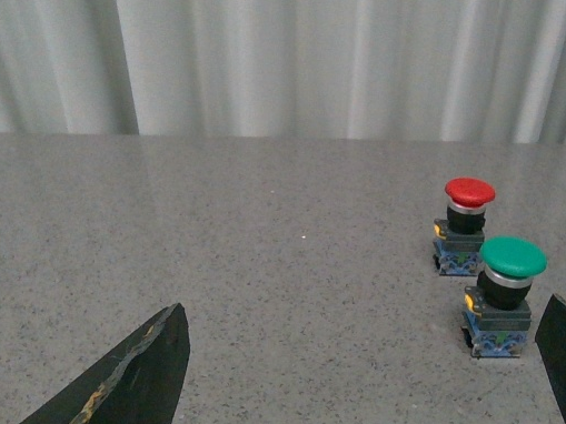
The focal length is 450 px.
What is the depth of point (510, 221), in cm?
45.1
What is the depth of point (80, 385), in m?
0.071
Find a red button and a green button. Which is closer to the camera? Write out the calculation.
Red button: at (468, 192), depth ≈ 33.6 cm
Green button: at (513, 256), depth ≈ 26.0 cm
Depths: 26.0 < 33.6
Answer: green button
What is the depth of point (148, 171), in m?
0.558
